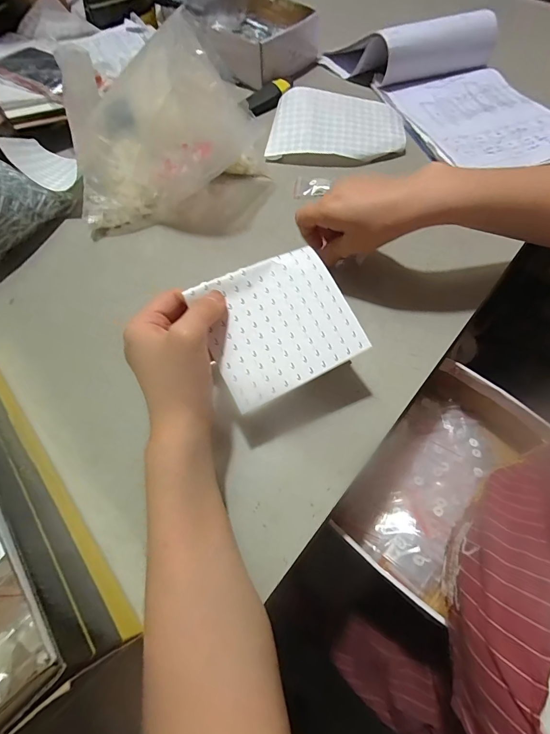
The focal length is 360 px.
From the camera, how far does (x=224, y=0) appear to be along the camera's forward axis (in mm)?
627

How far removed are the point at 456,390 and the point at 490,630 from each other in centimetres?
25.7

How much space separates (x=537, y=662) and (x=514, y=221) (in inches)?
13.02

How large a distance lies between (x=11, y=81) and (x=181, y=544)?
0.681 meters

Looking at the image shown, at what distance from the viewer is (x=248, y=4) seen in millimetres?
633

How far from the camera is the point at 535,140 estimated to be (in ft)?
1.626

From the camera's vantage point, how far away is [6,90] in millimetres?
525

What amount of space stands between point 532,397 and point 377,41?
928 mm

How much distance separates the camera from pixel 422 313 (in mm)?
382

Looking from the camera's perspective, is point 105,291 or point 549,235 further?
point 105,291

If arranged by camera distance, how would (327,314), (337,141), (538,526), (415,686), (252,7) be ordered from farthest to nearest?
1. (252,7)
2. (337,141)
3. (415,686)
4. (327,314)
5. (538,526)

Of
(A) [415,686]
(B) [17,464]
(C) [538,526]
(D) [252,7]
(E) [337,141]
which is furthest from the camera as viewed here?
(D) [252,7]

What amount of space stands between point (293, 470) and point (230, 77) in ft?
2.183

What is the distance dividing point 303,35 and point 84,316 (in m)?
0.645

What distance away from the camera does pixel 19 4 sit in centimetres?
58.4

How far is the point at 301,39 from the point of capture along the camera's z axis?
0.632 meters

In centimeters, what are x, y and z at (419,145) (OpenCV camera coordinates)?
(21.7, -33.3, 51.8)

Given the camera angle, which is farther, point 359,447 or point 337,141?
point 337,141

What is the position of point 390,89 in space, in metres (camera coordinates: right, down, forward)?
(0.195, -0.465, 0.579)

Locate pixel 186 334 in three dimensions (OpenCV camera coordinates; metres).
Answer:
(-0.061, -0.023, 0.251)

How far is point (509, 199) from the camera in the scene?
303mm

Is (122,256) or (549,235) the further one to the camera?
(122,256)

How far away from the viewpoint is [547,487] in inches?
8.91
